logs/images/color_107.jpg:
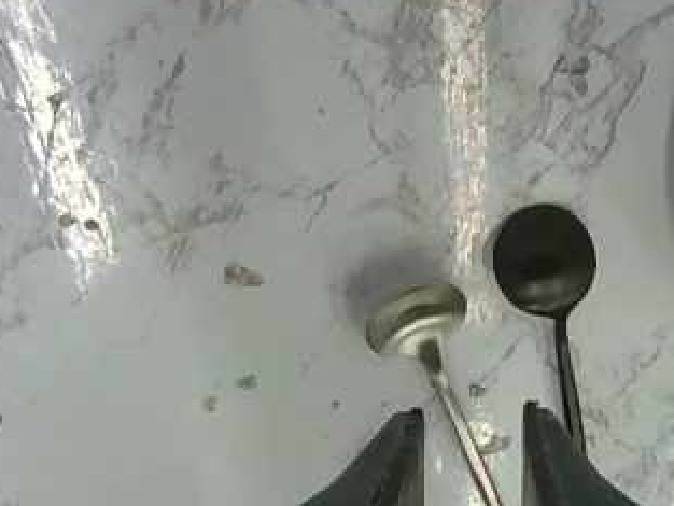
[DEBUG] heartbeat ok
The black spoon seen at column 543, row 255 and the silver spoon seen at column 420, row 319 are 4.0 cm apart.
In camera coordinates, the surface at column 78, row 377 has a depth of 23.5 cm.
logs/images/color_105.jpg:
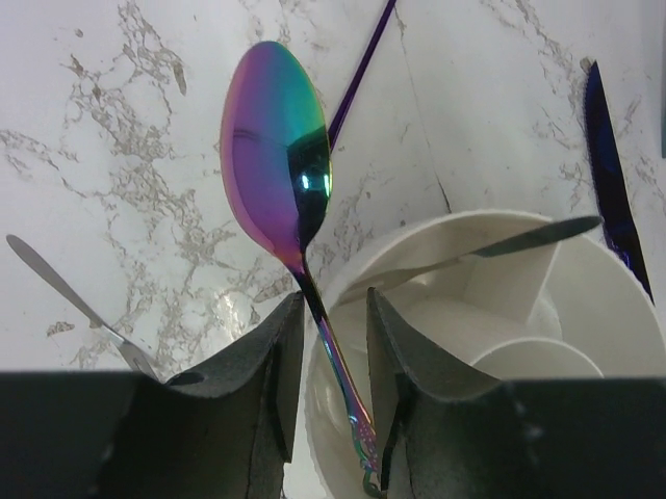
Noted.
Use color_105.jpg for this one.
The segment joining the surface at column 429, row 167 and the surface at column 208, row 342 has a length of 17.0 cm.
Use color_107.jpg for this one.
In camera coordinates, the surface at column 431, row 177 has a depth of 22.8 cm.
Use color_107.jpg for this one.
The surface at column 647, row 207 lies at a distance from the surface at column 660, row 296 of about 3.3 cm.
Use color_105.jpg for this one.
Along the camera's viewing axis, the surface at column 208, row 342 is 24.3 cm out.
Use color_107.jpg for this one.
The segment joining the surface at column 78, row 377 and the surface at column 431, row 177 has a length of 10.8 cm.
